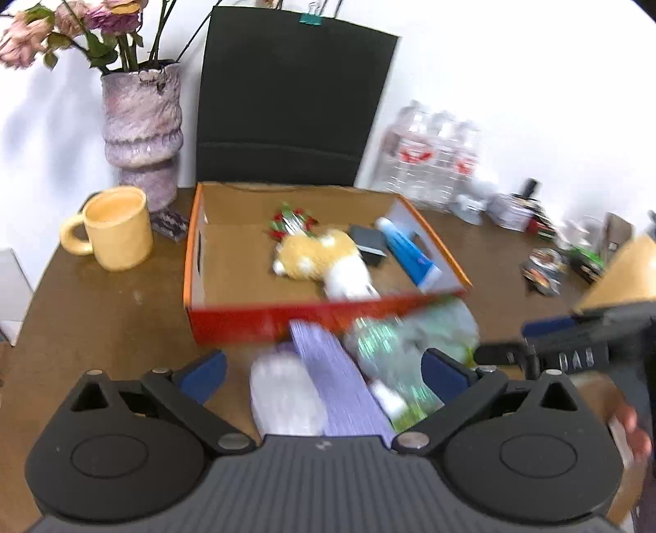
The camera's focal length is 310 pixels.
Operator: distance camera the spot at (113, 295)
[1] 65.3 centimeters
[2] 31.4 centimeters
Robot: 2
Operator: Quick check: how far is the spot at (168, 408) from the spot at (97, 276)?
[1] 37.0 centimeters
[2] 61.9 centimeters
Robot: 1
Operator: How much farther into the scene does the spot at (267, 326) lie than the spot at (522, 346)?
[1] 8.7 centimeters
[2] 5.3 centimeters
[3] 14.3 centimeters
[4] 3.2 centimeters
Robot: 3
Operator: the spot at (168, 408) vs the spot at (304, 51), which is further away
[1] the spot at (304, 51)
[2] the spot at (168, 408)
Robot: 1
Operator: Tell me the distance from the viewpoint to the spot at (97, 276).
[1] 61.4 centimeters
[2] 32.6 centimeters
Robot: 2
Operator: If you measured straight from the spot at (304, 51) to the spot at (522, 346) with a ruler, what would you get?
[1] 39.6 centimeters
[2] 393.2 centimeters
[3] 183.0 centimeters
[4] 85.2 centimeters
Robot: 1
